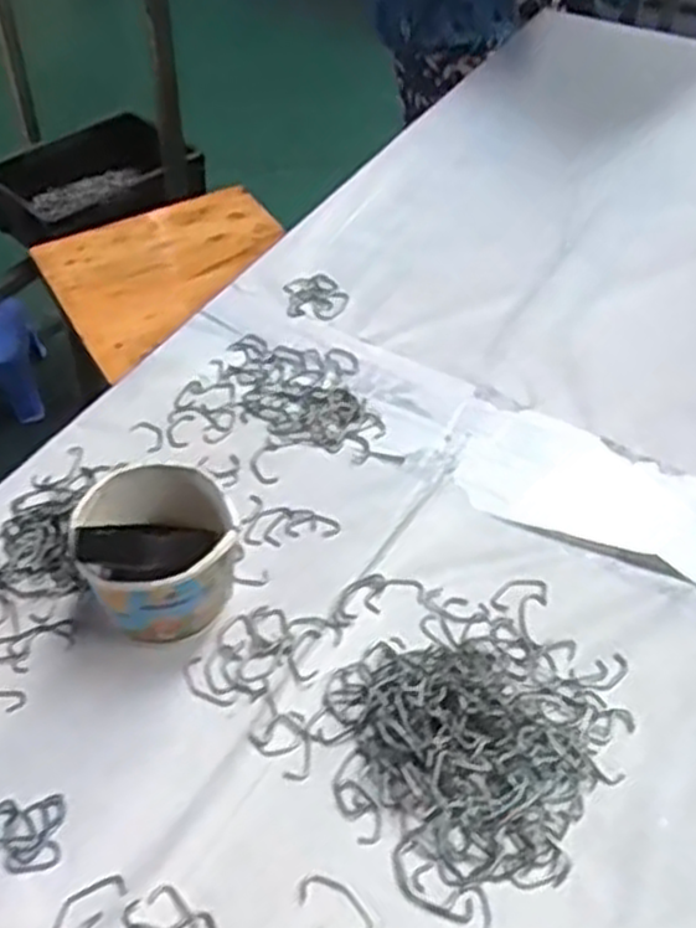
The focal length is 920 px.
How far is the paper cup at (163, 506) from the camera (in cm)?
55.6
